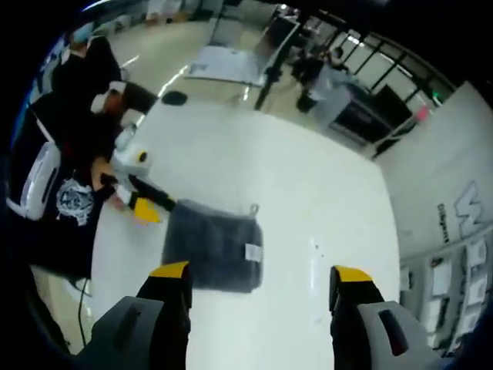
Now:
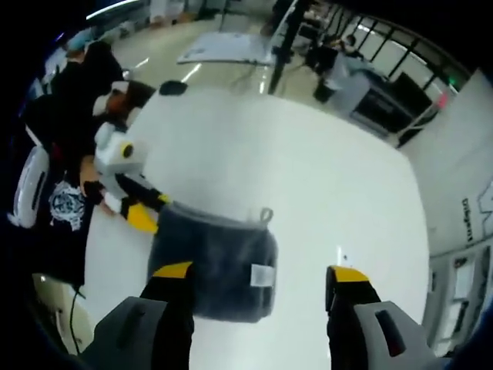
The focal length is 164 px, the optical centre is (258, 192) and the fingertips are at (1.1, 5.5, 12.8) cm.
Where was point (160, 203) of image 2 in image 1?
[169, 202]
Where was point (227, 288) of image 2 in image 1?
[225, 264]
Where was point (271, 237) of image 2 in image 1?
[258, 225]
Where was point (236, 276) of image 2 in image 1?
[232, 254]
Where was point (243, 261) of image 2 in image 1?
[237, 243]
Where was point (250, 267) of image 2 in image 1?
[244, 245]
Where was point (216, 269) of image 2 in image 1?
[216, 249]
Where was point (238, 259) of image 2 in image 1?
[234, 240]
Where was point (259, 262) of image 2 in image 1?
[250, 242]
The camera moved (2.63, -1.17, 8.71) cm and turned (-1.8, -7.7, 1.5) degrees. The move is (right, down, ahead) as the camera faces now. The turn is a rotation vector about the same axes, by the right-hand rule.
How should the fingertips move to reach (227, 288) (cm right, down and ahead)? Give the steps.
Same point in image 1: (225, 264)
Lens distortion: too large to triangulate
Depth by eye: about 18.8 cm
Right of the camera: about -4.0 cm
Down from the camera: about 12.8 cm
From the fingertips = (right, down, depth) - fingertips = (-4.0, 12.8, 18.8) - (1.1, 5.5, 12.8) = (-5.1, 7.3, 6.0) cm
Between the fingers? no
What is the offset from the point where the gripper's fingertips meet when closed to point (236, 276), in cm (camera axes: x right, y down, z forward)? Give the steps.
Same point in image 1: (232, 254)
Lens distortion: too large to triangulate
Depth by eye: about 19.6 cm
Right of the camera: about -2.8 cm
Down from the camera: about 11.2 cm
From the fingertips = (right, down, depth) - fingertips = (-2.8, 11.2, 19.6) - (1.1, 5.5, 12.8) = (-3.9, 5.7, 6.8) cm
Between the fingers? no
